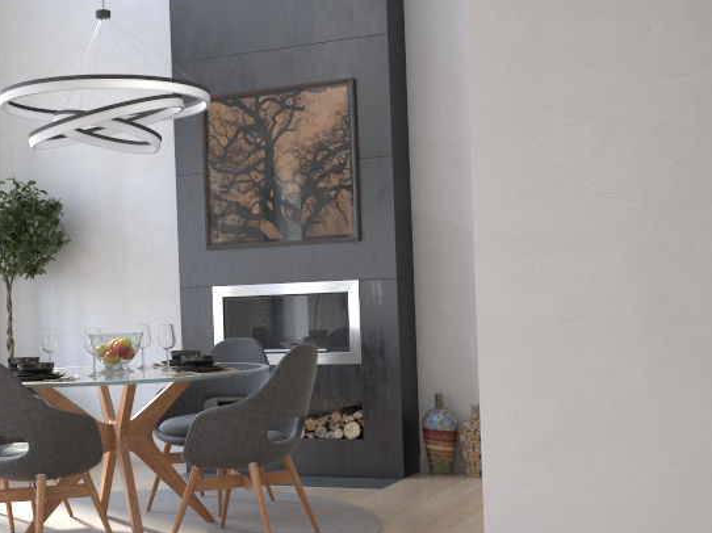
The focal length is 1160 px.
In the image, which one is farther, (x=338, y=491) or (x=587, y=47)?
(x=338, y=491)

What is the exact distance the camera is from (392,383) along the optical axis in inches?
276

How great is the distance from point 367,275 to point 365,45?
1.39 metres

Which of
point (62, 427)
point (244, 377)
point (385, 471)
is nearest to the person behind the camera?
point (62, 427)

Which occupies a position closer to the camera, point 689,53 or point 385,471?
point 689,53

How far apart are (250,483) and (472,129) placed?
3205mm

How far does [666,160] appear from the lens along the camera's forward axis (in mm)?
2068

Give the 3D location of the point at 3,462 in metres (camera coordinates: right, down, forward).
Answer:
(-1.48, 0.82, 4.78)

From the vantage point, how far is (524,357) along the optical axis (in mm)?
2154

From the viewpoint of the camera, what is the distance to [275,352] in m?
7.30

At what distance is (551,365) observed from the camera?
2135 mm

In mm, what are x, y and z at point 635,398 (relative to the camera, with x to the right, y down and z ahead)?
(491, 234, 2080)

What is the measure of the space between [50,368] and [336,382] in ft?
8.02

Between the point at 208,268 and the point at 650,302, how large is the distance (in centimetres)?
560

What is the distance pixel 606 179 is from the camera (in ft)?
6.91

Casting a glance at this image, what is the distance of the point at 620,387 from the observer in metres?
2.09

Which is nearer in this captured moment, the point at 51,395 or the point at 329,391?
the point at 51,395

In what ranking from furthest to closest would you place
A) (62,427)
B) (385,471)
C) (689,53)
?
(385,471), (62,427), (689,53)

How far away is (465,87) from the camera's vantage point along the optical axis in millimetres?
7196

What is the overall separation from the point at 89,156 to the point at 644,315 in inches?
261

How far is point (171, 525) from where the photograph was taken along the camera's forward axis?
5.60 m

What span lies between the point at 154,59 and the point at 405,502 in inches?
144

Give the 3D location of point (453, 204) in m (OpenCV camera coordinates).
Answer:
(0.60, -0.38, 7.21)
